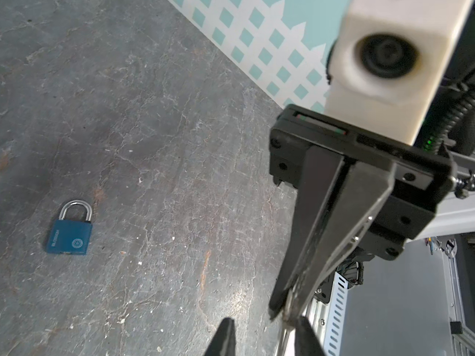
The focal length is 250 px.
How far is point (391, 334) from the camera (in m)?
0.521
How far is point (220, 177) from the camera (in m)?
0.446
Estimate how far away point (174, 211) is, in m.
0.375
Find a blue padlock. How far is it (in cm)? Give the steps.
Location: (69, 238)
Opposite edges: (65, 253), (78, 199)
Apparent size = √((78 − 65)² + (253 − 199)²) = 56 px
Real size ≈ 6.3 cm
Distance from the camera = focal length × real size ÷ apparent size = 250 × 6.3 ÷ 56 = 28.1 cm
